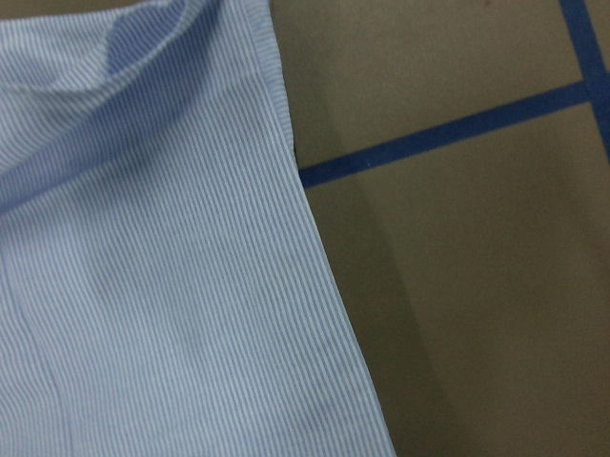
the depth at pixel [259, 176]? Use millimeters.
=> 204 mm.
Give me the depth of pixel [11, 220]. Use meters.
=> 0.23 m.
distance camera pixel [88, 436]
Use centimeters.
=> 21 cm.
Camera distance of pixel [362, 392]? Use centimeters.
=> 20 cm.
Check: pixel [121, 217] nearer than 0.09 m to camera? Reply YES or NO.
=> NO.
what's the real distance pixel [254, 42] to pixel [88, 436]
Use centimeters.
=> 20 cm.
